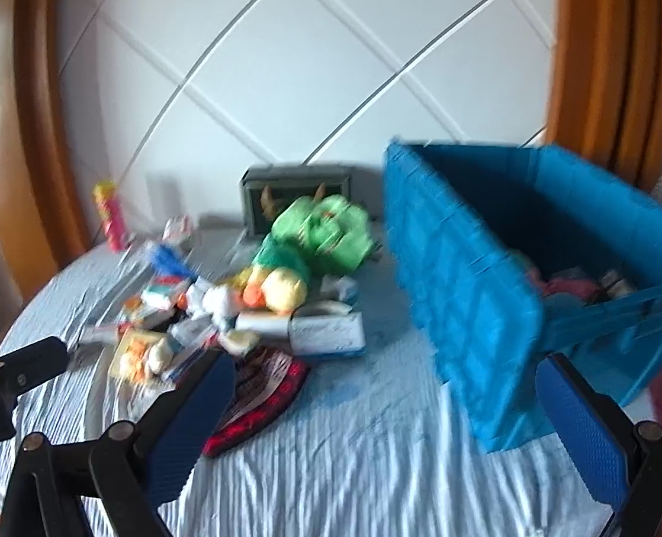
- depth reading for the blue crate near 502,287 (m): 0.282
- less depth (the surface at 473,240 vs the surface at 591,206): surface at 473,240
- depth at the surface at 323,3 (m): 0.742
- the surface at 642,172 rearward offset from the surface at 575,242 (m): 0.194
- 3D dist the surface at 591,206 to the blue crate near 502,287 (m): 0.484
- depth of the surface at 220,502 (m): 0.392
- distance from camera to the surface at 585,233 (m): 0.592
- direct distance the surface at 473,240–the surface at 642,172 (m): 1.012
